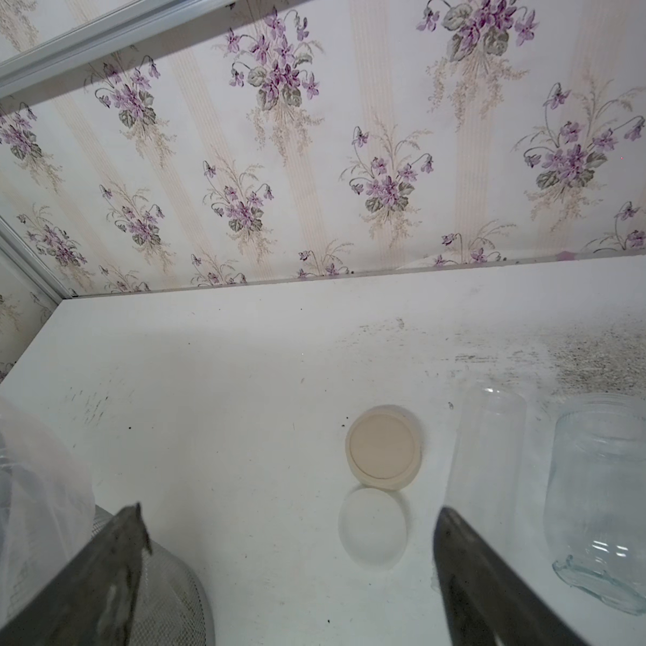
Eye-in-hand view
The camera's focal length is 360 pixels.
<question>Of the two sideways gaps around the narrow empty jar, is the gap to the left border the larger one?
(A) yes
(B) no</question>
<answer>A</answer>
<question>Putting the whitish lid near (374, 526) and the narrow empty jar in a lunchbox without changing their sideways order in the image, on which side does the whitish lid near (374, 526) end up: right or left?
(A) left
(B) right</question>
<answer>A</answer>
